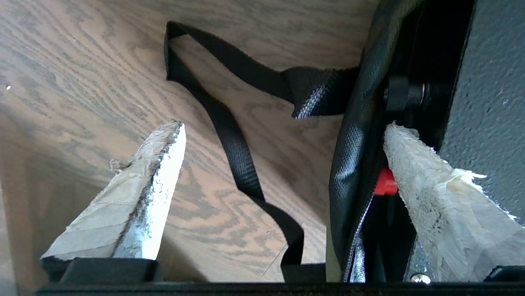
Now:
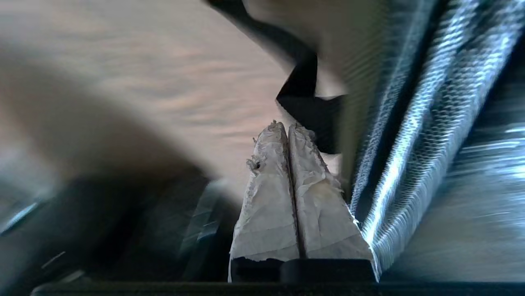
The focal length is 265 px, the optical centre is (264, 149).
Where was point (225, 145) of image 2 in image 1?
[235, 262]
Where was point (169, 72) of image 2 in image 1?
[205, 199]
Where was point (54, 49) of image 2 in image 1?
[112, 172]
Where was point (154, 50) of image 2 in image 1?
[200, 183]
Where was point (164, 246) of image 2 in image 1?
out of view
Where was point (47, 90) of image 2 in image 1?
[82, 199]
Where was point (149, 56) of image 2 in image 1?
[193, 186]
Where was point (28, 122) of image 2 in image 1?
[38, 225]
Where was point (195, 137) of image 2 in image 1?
[208, 253]
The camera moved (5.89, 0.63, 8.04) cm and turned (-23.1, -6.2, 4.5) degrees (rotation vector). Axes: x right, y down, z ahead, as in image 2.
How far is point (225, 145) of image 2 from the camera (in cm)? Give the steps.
Match in image 1: (235, 262)
Lens distortion: small
With the camera's turn undone = (235, 262) rotated by (23.1, 6.2, -4.5) degrees = (269, 149)
Disparity in x = 269 - 225 = 44 px
Pixels from centre = 269 - 264 = 5 px
Depth = (focal length × move right - pixels from centre × move ahead) / disparity = (265 × 5.89 - 5 × 8.04) / 44 = (1560.85 - 40.2) / 44 = 1520.65 / 44 = 34.6 cm
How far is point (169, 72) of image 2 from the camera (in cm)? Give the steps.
Match in image 1: (205, 199)
Lens distortion: small
With the camera's turn undone = (205, 199) rotated by (23.1, 6.2, -4.5) degrees = (235, 94)
Disparity in x = 235 - 169 = 66 px
Pixels from centre = 235 - 264 = -29 px
Depth = (focal length × move right - pixels from centre × move ahead) / disparity = (265 × 5.89 - (-29) × 8.04) / 66 = (1560.85 - (-233.16)) / 66 = 1794.01 / 66 = 27.2 cm
